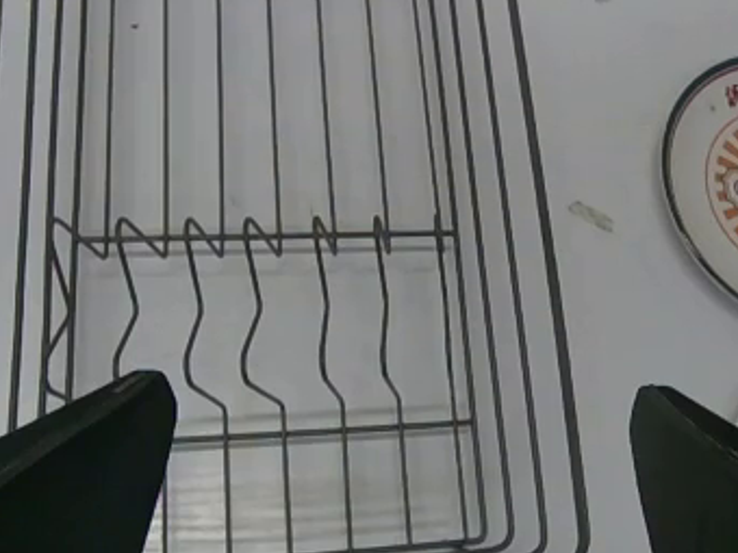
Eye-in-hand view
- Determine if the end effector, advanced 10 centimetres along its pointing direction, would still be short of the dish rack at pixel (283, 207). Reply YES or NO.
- YES
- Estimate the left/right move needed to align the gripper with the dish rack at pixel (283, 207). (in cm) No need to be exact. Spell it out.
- left by eight centimetres
